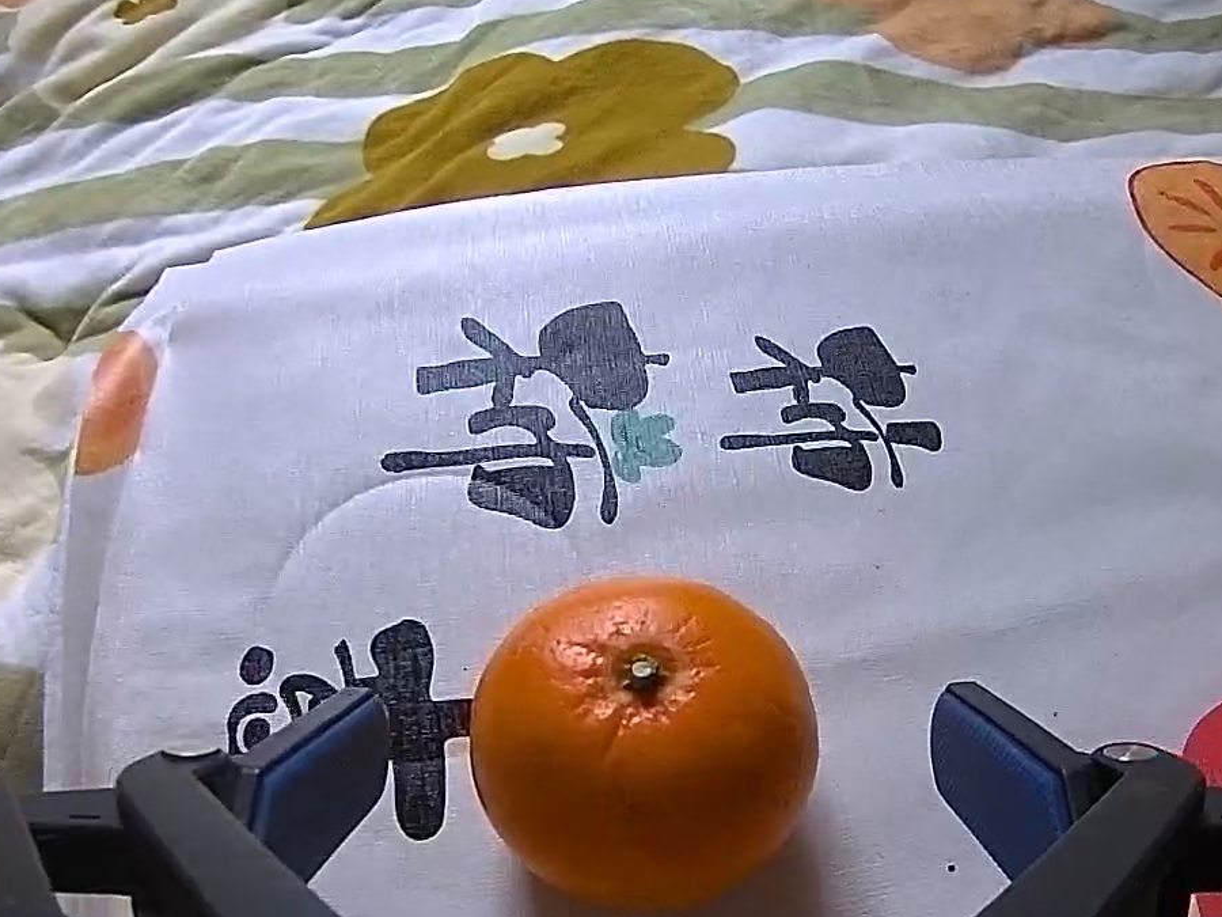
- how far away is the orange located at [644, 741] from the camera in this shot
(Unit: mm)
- The orange located at [644, 741] sits about 148 mm away.
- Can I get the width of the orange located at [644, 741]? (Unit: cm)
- 6 cm, roughly.
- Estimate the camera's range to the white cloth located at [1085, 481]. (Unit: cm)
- Maybe 23 cm.
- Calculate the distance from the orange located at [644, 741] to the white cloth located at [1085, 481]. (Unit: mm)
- 138 mm
